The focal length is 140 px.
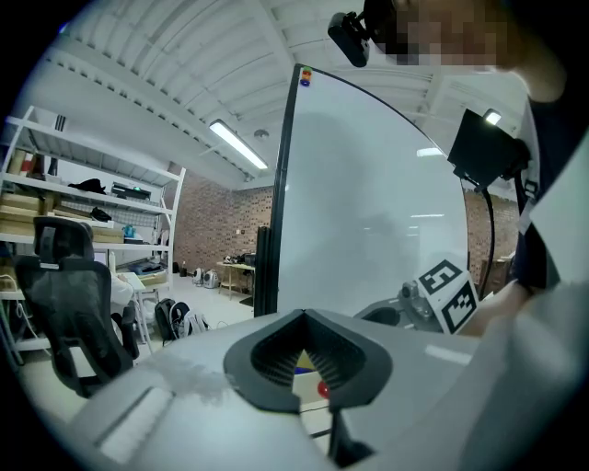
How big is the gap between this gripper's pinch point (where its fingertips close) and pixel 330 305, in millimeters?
189

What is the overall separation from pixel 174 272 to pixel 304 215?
5097 mm

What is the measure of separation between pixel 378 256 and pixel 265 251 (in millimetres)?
256

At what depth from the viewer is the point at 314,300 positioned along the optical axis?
25.9 cm

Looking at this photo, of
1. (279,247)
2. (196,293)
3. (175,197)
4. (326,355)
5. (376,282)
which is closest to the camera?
(326,355)

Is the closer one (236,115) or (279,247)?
(279,247)

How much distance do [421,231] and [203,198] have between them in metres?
4.498

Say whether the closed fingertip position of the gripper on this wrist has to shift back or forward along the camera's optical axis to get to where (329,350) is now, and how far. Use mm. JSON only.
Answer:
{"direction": "back", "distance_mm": 40}

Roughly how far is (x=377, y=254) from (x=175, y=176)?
2.065 m

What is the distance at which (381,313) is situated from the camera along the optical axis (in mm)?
187

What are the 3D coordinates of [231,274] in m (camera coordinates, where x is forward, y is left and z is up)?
(2.901, 1.501, -0.807)

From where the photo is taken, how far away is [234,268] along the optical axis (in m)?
2.890

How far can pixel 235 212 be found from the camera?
3.182 metres

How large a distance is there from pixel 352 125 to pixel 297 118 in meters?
0.161

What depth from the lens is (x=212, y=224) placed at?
3340 millimetres

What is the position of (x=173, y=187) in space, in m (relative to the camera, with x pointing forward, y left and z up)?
(2.978, 3.477, 1.442)

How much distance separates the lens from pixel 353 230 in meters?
0.292

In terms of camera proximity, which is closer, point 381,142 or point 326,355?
point 326,355

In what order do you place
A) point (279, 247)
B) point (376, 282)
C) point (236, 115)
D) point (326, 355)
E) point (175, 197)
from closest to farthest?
point (326, 355) → point (279, 247) → point (376, 282) → point (175, 197) → point (236, 115)

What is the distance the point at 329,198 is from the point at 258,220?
2.916m

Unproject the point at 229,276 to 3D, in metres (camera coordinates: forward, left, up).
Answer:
(2.804, 1.499, -0.825)

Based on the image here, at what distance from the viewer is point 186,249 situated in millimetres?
3548

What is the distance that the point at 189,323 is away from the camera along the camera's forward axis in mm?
1015

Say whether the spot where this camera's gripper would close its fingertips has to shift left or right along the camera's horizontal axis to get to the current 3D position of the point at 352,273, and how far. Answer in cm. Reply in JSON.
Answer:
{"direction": "right", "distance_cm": 11.1}

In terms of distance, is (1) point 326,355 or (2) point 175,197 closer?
(1) point 326,355

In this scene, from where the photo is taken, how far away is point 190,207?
356.2 centimetres

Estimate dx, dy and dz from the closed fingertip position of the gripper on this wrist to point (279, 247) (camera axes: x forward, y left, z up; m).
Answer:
(0.133, 0.041, 0.037)
